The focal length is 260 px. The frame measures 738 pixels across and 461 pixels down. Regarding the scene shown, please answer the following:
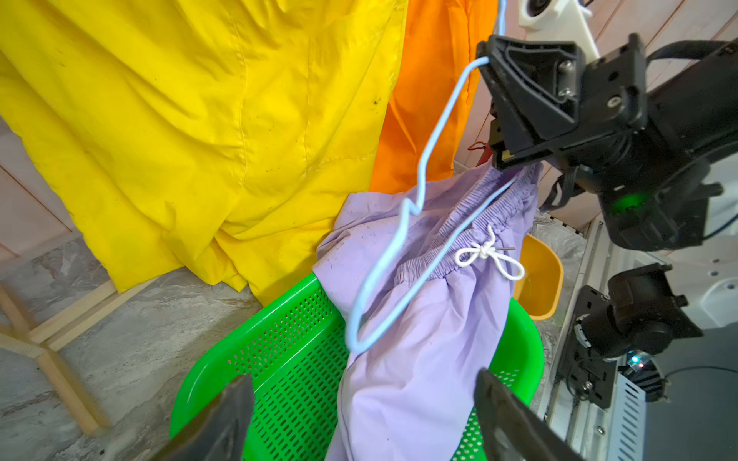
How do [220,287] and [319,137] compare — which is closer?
[319,137]

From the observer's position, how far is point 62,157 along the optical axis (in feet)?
0.984

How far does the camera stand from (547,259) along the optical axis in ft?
1.486

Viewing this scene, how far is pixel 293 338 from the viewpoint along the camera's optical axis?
1.115 ft

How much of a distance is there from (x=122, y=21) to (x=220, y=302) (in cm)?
32.6

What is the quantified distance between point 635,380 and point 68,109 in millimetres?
812

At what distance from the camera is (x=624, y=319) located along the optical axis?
341 mm

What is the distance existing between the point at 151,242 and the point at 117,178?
0.086 m

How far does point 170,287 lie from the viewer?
0.397 m

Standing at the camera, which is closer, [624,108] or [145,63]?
[624,108]

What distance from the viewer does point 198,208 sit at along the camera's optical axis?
336 mm

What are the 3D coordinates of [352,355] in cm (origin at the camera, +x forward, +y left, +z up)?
(27.7, 1.1, -12.0)

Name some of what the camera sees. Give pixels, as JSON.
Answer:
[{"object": "light blue wire hanger", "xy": [431, 140]}]

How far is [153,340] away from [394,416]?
337mm

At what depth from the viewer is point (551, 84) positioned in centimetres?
17.3

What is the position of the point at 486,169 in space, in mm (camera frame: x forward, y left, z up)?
(290, -139, 69)

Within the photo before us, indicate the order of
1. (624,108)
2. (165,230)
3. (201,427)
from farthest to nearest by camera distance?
(165,230), (624,108), (201,427)

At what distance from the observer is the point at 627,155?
0.215m
